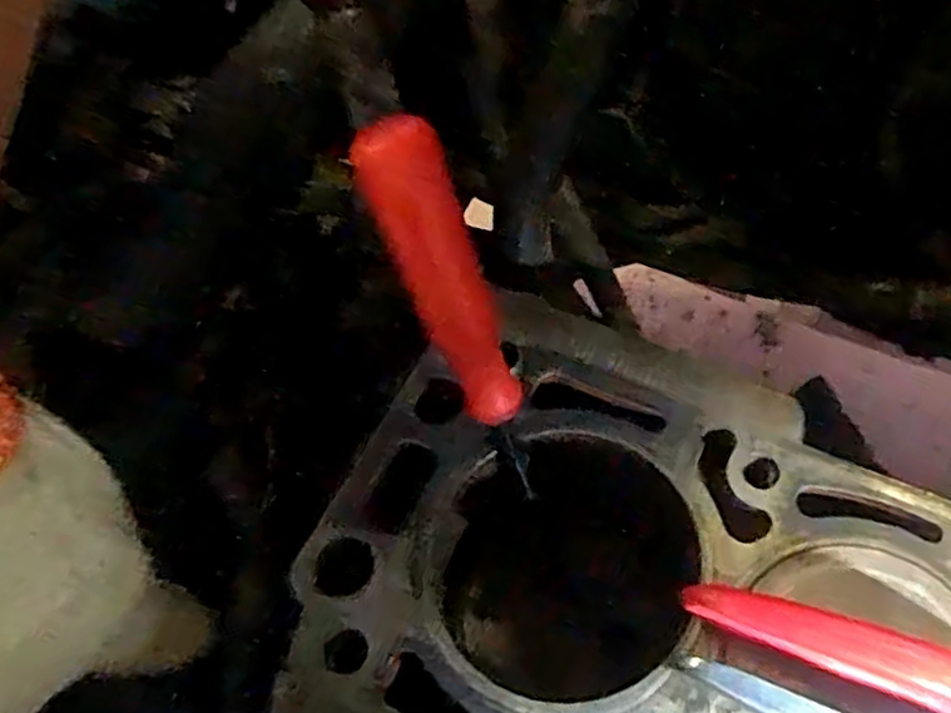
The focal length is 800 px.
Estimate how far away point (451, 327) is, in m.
0.221
